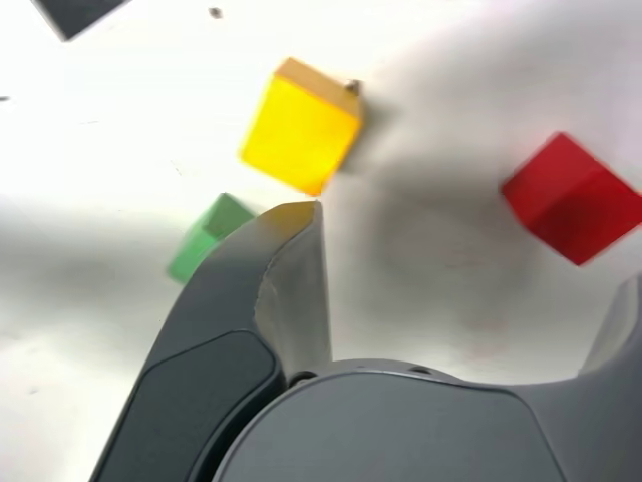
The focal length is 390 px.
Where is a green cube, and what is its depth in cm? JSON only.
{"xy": [206, 239], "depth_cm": 19.5}
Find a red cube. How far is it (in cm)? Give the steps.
Position in the image: (572, 198)
Edge pixels: (524, 163), (617, 239)
Size in pixels = √((617 - 524)² + (239 - 163)²) = 120 px
True size ≈ 5.4 cm
Distance = focal length · true size / size in pixels = 390 · 5.4 / 120 = 17.6 cm
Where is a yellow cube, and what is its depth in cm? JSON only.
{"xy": [301, 127], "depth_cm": 15.9}
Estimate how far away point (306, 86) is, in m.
0.157
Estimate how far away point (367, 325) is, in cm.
27.8
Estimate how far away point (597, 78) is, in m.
0.176
